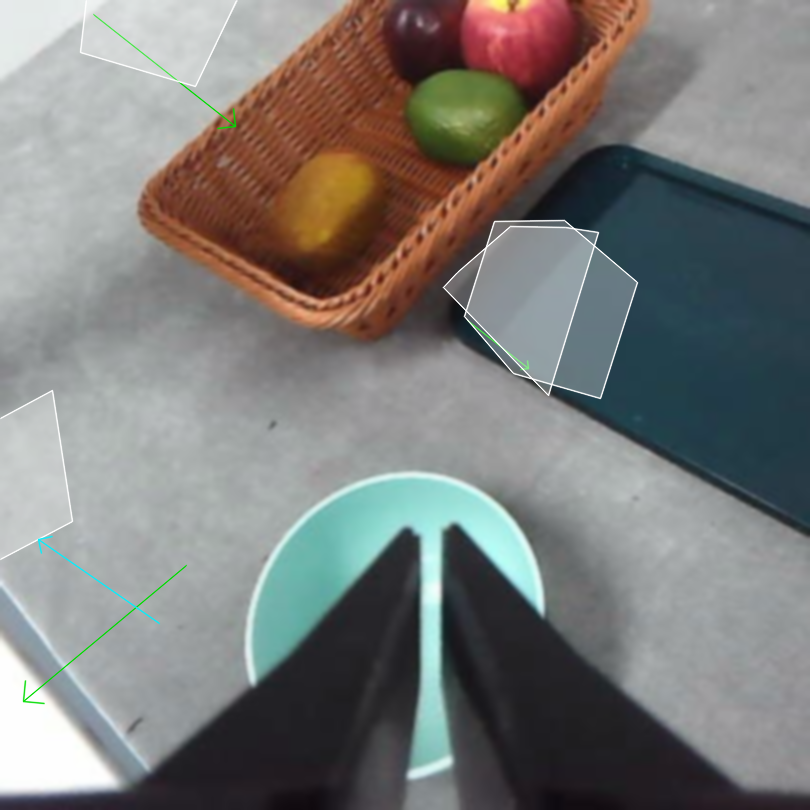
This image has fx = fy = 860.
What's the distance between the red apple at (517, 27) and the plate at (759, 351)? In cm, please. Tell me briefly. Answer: Roughly 22.8 centimetres in a straight line.
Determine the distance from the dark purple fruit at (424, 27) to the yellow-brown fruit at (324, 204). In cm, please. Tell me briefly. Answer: The distance is about 14.0 centimetres.
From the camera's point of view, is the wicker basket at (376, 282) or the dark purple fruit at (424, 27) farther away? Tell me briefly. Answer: The dark purple fruit, I'd say.
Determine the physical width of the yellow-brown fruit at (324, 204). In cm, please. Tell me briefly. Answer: Roughly 6.1 centimetres.
